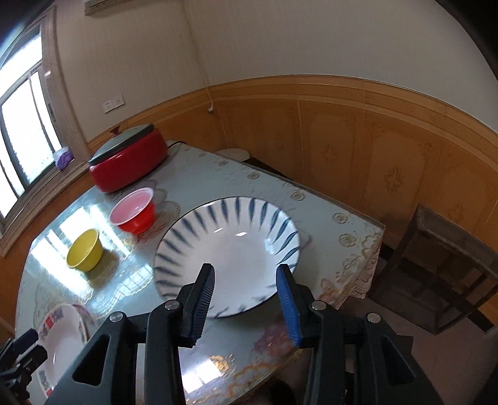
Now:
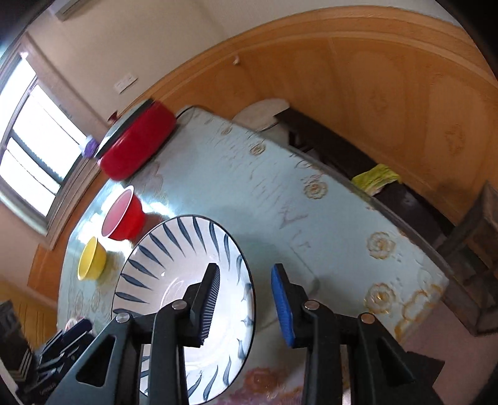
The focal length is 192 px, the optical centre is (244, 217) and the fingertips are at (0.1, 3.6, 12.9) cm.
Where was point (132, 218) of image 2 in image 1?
[146, 213]
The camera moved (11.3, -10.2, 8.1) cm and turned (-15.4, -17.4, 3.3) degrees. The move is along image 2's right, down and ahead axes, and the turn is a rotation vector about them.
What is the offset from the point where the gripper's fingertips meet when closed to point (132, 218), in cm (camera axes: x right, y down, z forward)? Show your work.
In image 1: (146, 213)
Lens distortion: too large to triangulate
Depth ≈ 29.3 cm
Right of the camera ≈ -19.5 cm
Down from the camera ≈ 0.2 cm
Offset = (right, down, depth) − fingertips = (-19.5, 0.2, 29.3) − (0.1, 3.6, 12.9) = (-19.6, -3.4, 16.4) cm
Is that point where the fingertips would close? no
